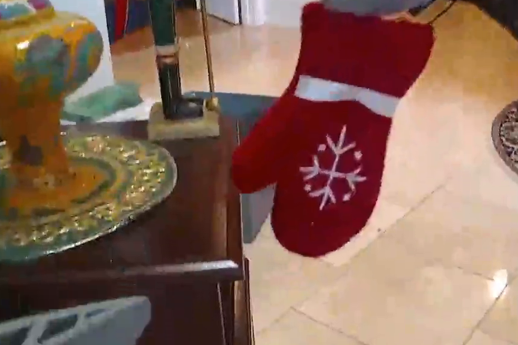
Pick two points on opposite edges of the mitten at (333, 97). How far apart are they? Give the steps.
Actual size ≈ 11.4 cm
Edge pixels: (280, 245), (364, 15)
Apparent size = √((364 - 280)² + (245 - 15)²) = 245 px
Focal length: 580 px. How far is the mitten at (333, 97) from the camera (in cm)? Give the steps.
Distance = focal length × actual size / apparent size = 580 × 11.4 / 245 = 27.0 cm
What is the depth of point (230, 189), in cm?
55.5
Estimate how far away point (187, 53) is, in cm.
355.4
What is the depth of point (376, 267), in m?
1.580
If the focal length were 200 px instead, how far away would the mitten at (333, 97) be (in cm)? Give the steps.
Distance = focal length × actual size / apparent size = 200 × 11.4 / 245 = 9.3 cm
